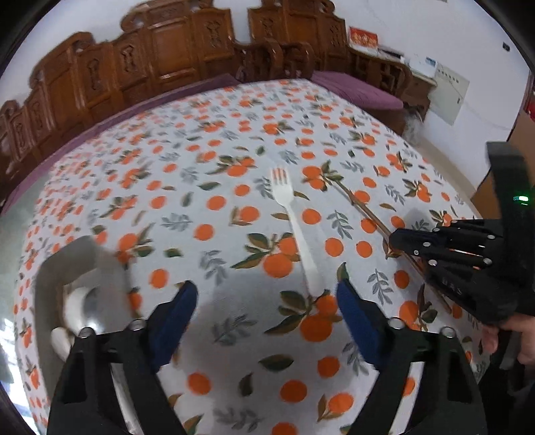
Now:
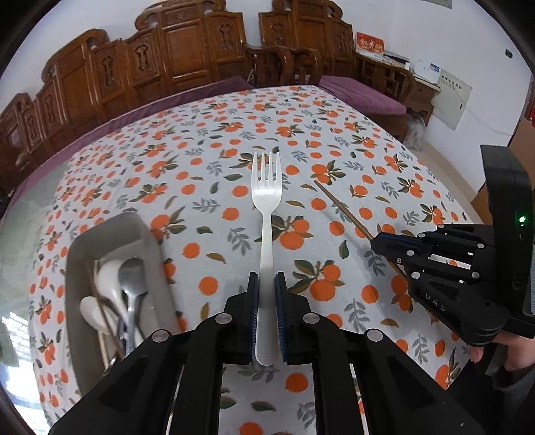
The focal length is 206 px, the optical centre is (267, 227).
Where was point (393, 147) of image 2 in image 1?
[395, 144]
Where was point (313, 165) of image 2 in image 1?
[304, 168]
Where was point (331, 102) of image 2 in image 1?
[325, 97]
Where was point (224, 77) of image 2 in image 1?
[213, 76]
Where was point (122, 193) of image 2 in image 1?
[94, 207]
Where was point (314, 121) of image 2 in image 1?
[306, 116]
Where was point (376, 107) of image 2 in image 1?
[371, 102]
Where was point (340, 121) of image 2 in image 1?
[335, 116]
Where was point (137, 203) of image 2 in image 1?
[106, 220]
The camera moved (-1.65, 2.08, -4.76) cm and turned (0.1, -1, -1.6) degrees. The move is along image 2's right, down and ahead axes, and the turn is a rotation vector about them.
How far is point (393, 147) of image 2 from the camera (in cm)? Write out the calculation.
Match in image 1: (395, 144)
Lens distortion: too large to triangulate
Depth ≈ 36.8 cm
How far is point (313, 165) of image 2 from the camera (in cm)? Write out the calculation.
Match in image 1: (304, 168)
Lens distortion: small
Without the rotation = (304, 168) rotated by (-0.1, 1, 1.6) degrees = (309, 169)
Shift in x = 309 − 313 = -4 px, too small to triangulate
Depth ≈ 31.5 cm
